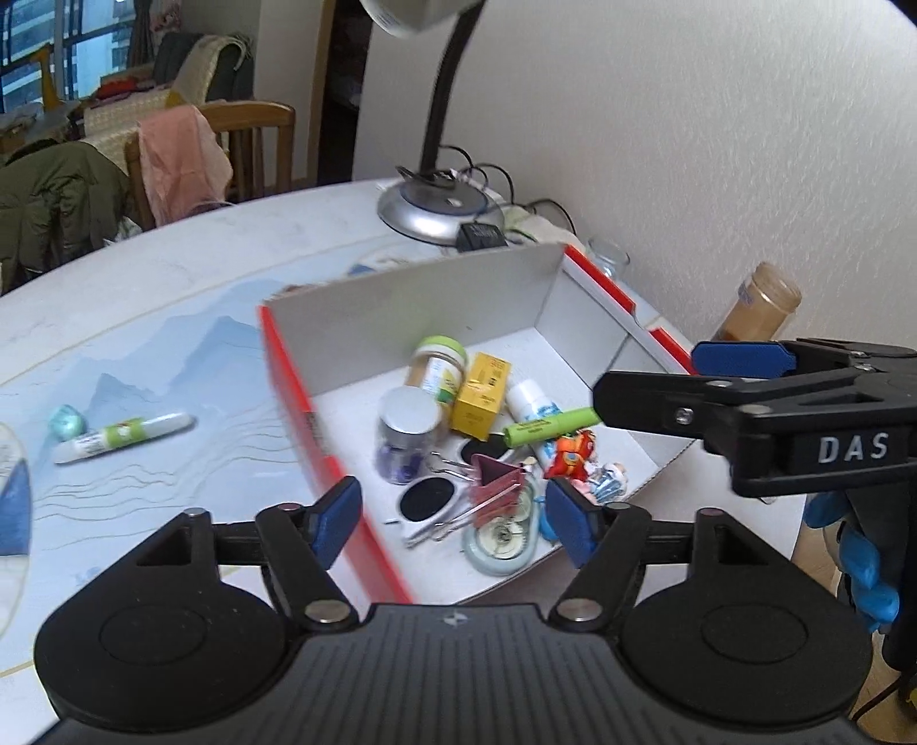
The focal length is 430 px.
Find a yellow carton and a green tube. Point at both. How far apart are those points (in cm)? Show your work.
Yellow carton: at (479, 402), depth ≈ 32.1 cm
Green tube: at (565, 423), depth ≈ 32.3 cm
Offset in the image plane ≈ 6.9 cm
Depth offset = 32.3 − 32.1 = 0.2 cm
Total distance = √(offset in the image plane² + depth offset²) = √(6.9² + 0.2²) = 6.9 cm
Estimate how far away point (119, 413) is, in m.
0.288
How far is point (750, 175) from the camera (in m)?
0.414
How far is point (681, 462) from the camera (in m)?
0.379
